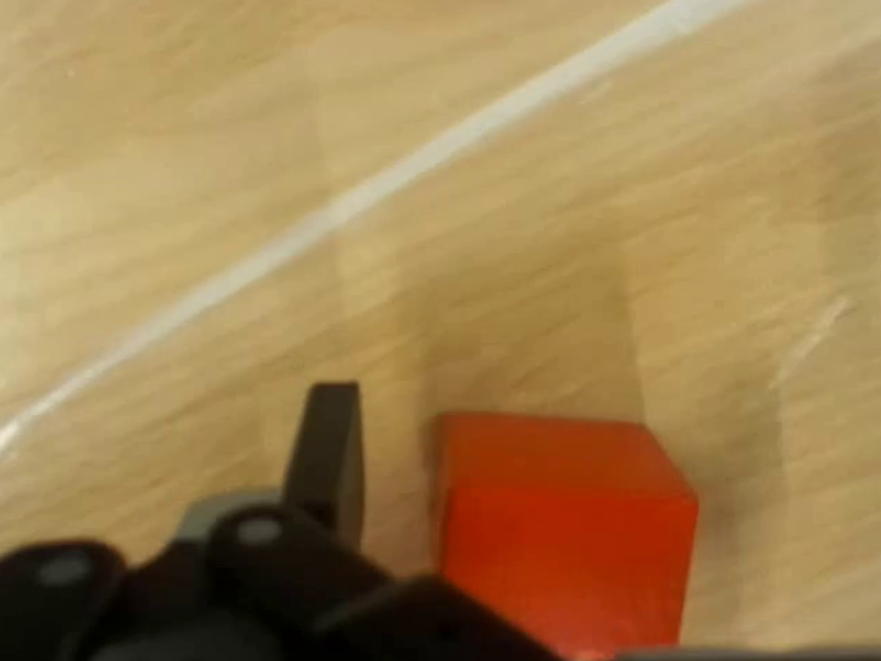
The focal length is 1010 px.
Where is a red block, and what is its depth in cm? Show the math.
Pixel: (564, 490)
Edges: (441, 530), (691, 547)
Apparent size = sqrt((691 - 441)^2 + (547 - 530)^2) = 251 px
Real size ≈ 3.6 cm
Distance from the camera = focal length * real size / apparent size = 1010 * 3.6 / 251 = 14.5 cm
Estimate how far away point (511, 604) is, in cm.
14.6
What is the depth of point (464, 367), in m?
0.176
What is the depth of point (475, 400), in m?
0.178
